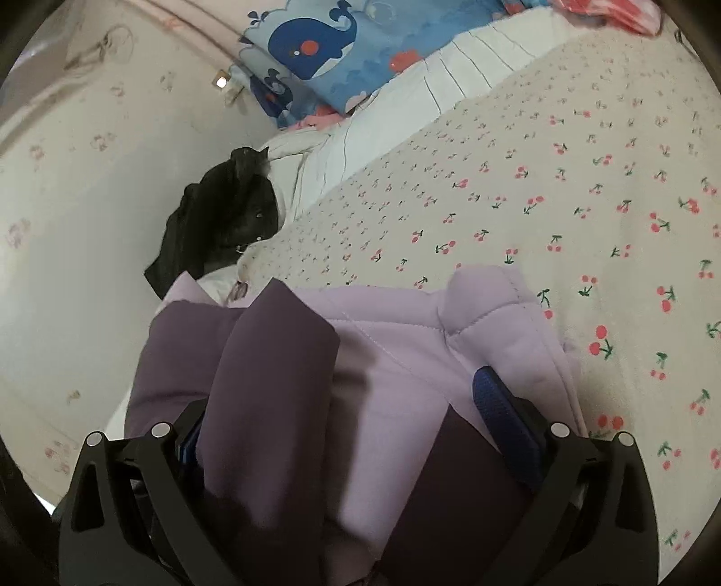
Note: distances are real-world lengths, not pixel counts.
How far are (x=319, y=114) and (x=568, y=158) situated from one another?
2.710 feet

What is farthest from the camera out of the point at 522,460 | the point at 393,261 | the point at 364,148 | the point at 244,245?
the point at 244,245

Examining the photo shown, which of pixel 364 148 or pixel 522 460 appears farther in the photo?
pixel 364 148

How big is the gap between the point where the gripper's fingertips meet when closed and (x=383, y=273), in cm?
12.2

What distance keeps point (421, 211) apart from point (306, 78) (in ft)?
2.256

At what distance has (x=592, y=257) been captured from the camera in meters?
0.107

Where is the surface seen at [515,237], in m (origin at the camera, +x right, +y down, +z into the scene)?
(0.099, -0.035, 0.154)

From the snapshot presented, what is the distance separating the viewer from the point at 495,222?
0.174m

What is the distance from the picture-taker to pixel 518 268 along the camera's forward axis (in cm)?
14.2

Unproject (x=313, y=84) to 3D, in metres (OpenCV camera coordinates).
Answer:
(-0.133, -0.600, 0.629)

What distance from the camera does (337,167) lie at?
0.521 meters

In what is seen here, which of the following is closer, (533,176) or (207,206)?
(533,176)

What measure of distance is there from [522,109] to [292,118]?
2.805 feet

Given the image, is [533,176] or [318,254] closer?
[533,176]

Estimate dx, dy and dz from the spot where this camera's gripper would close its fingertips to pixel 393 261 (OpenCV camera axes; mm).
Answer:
(28, -63, 111)

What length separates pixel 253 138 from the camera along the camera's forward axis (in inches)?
38.05

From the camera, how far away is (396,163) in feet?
1.221

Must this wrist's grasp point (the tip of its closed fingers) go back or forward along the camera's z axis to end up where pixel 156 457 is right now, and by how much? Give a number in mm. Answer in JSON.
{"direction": "back", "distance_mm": 82}

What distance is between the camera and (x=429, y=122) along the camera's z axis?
14.84 inches

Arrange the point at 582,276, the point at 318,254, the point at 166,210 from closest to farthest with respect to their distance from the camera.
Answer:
the point at 582,276 < the point at 318,254 < the point at 166,210

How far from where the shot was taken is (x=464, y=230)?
0.193 m

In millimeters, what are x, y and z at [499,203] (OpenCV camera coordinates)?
(103, -65, 179)

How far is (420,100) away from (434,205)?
313 millimetres

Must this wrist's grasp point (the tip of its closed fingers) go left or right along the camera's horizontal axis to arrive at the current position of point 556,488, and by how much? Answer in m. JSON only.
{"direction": "right", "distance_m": 0.044}

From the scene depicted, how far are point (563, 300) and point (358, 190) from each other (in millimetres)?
352

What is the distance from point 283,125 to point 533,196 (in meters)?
0.951

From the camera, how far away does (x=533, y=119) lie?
195 mm
